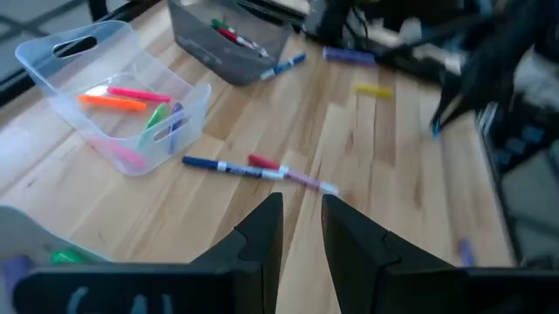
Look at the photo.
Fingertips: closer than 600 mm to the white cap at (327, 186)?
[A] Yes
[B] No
A
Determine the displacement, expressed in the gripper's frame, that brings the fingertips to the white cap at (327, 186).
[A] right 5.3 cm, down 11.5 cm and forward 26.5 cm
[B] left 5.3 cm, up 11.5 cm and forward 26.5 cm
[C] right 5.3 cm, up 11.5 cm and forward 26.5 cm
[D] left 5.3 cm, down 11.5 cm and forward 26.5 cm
A
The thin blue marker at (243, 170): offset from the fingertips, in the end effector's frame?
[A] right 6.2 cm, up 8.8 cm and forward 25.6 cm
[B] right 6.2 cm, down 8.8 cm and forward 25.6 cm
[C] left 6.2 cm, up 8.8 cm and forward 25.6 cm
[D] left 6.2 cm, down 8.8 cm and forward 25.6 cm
D
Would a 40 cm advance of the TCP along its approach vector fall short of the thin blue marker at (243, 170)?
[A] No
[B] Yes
A
